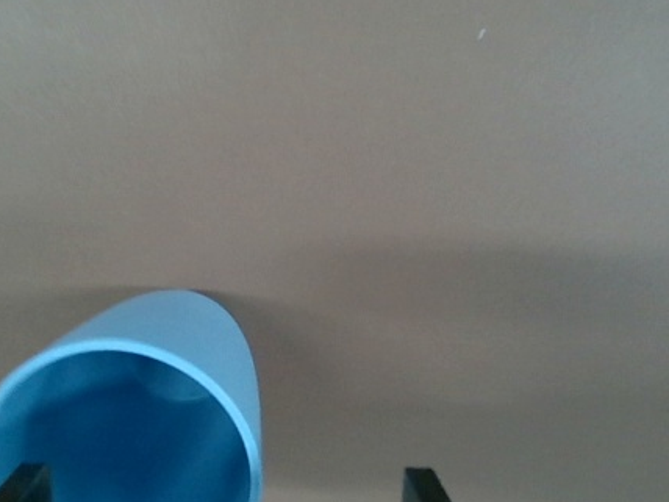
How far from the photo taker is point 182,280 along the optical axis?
25.4cm

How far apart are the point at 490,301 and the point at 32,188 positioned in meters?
0.199

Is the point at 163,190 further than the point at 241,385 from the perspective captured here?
Yes

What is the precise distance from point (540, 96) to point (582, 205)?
0.049 m

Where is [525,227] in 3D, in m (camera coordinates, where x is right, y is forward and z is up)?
(0.079, 0.261, 0.010)

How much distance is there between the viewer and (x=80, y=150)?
24.1cm

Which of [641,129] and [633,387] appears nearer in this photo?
[641,129]

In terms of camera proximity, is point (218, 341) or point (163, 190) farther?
point (163, 190)

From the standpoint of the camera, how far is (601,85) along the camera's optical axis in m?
0.253

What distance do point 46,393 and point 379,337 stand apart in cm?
13.7

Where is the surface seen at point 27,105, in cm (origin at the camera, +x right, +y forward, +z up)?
(-12.5, 23.6, 6.0)

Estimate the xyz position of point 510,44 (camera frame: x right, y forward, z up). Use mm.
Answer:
(69, 248, 81)

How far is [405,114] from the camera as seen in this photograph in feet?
0.817

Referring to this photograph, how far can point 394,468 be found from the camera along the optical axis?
0.907 feet

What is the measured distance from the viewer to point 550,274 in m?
0.266

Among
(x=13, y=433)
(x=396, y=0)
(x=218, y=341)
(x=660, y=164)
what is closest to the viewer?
(x=13, y=433)

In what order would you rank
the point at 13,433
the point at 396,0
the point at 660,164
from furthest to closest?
the point at 660,164, the point at 396,0, the point at 13,433

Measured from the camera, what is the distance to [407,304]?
0.864ft

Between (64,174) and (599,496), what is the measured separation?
27.8 centimetres

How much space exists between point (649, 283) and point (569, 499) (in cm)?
10.5

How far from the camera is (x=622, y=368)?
276 mm

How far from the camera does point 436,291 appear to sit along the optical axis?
263mm

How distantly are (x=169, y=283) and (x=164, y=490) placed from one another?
0.277 feet
